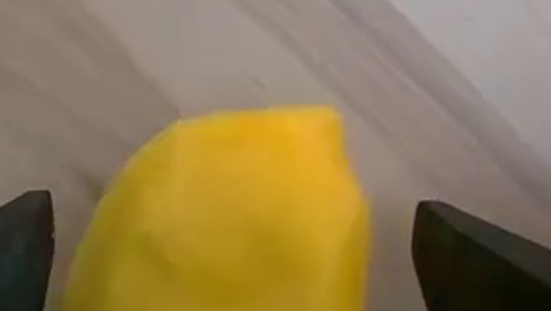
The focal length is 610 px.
From where this photo was taken, how far away is pixel (136, 266)?
A. 5 cm B. 8 cm C. 3 cm D. 2 cm
Answer: B.
how far away is the yellow fruit at (209, 272) from the camera in this shot
A. 4 cm B. 8 cm
Answer: B.
What's the extra depth of pixel (217, 36) beyond pixel (140, 238)?
A. 6 cm B. 4 cm
Answer: B.
how far away is pixel (461, 149) from the camera in this shot
A. 24 cm B. 13 cm C. 47 cm
Answer: B.
Could you check which is nearer to the camera, pixel (140, 130) or pixel (232, 208)?
A. pixel (232, 208) B. pixel (140, 130)
Answer: A.
So how far away from us is pixel (403, 59) in this picture?
A. 13 cm B. 20 cm C. 31 cm D. 8 cm
Answer: A.
